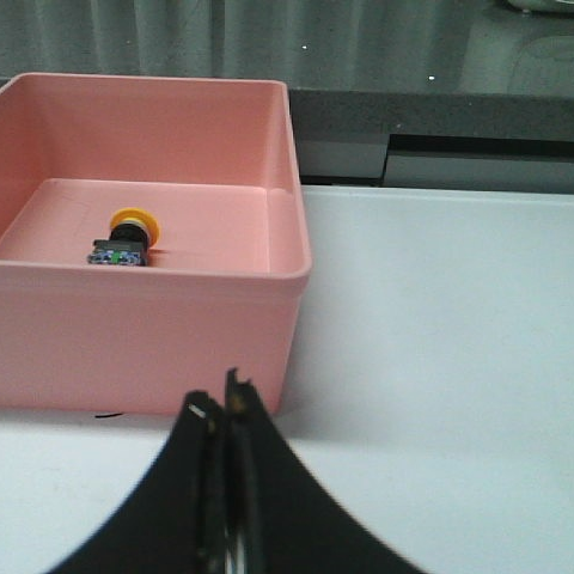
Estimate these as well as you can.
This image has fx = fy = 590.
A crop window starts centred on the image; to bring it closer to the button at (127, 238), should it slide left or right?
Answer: left
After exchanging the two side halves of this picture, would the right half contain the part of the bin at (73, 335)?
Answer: yes
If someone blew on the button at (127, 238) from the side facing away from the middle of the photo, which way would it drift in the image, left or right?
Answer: right
